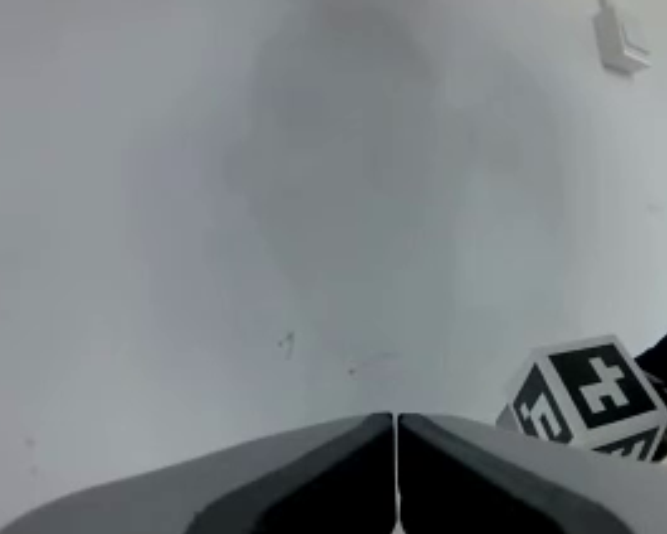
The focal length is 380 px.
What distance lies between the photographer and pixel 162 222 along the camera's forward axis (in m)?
0.305

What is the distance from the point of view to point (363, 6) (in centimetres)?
33.2

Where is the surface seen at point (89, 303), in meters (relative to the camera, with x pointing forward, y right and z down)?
(0.294, -0.200, 0.032)

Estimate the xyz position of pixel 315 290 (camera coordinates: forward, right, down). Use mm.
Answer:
(339, -16, 21)

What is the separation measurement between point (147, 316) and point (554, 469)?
31.1cm

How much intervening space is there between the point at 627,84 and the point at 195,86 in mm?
598

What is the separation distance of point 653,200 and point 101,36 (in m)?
0.728

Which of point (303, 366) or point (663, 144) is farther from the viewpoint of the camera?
point (663, 144)

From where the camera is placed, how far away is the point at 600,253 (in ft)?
1.396

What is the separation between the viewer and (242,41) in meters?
0.309

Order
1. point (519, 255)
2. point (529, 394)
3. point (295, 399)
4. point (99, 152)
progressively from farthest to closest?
point (519, 255)
point (295, 399)
point (99, 152)
point (529, 394)

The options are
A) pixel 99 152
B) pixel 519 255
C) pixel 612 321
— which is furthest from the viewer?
pixel 612 321

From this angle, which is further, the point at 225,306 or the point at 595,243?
the point at 595,243

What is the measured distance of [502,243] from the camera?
0.384m

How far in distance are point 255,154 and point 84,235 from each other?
156mm

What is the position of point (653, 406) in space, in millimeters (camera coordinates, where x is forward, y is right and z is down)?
(167, 178, 86)

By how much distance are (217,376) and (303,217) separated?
0.154 metres

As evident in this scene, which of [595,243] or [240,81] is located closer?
[240,81]

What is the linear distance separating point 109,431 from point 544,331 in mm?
456

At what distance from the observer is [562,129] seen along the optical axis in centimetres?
40.1

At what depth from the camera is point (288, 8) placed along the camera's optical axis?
0.315 m

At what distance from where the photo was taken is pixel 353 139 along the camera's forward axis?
1.111ft

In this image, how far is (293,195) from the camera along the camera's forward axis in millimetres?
329
